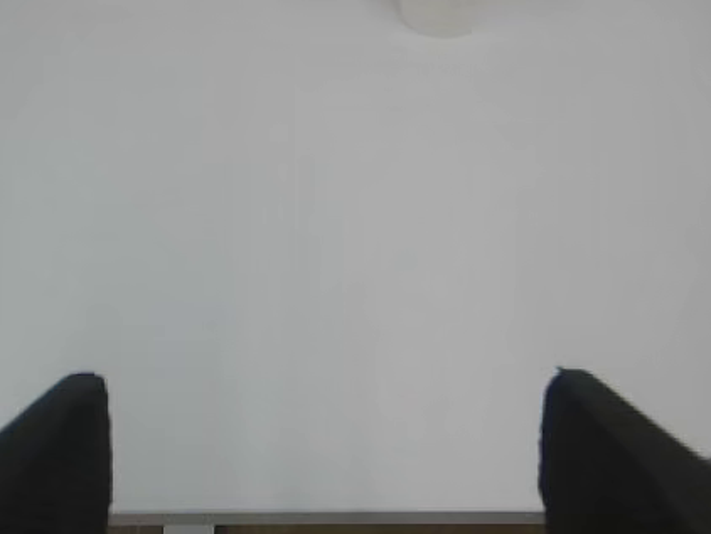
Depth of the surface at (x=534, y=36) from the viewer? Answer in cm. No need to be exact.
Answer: 50 centimeters
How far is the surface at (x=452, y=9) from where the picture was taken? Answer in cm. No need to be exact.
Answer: 48 centimeters
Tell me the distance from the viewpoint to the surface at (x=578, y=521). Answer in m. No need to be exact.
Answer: 0.11 meters
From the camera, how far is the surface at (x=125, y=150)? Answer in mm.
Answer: 439 millimeters
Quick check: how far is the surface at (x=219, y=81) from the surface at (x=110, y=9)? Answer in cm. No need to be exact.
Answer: 9 centimeters
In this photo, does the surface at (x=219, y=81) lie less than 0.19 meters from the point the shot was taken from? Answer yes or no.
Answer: No
